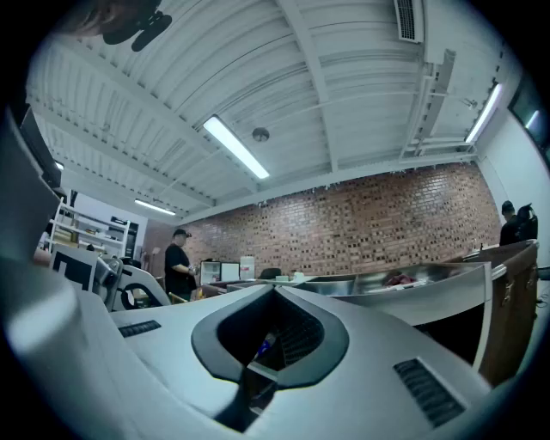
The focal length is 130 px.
The depth of the surface at 370,223 is 2.24 metres.
The camera sees the surface at 330,263 at a depth of 2.43 metres.
The straight-line distance between the surface at 231,201 and the surface at 266,189 is 1.37 metres.
The 3D distance between the surface at 370,223 and the surface at 271,150 comes to 2.63 metres.
The surface at 271,150 appears at a camera distance of 2.74 metres.
In camera coordinates, the surface at 266,189 has a depth of 3.78 metres.
